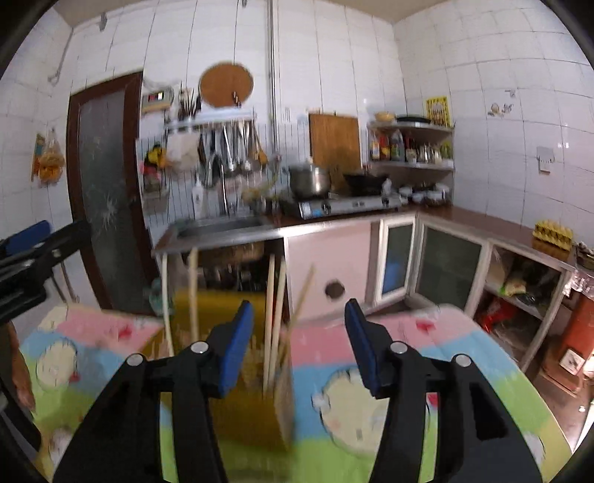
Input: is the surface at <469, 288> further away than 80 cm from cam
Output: yes
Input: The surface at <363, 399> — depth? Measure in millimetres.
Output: Somewhere near 242 mm.
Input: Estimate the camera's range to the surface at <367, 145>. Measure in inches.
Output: Estimated at 68.6 in.
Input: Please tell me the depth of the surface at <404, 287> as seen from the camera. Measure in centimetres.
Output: I'd say 153.9 cm.
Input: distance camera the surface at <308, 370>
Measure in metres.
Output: Roughly 0.301 m.
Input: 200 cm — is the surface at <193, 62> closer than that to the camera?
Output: yes
